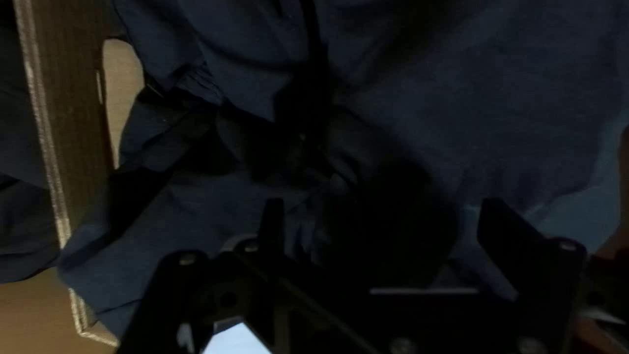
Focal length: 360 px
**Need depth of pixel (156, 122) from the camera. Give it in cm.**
Approx. 26.8 centimeters

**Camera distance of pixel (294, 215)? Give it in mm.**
Approx. 197 millimeters

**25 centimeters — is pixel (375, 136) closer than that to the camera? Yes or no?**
Yes

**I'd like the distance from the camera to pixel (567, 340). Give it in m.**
Approx. 0.071 meters

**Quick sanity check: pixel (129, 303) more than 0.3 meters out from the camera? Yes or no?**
No

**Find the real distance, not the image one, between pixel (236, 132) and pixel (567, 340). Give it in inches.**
Approx. 7.0 inches

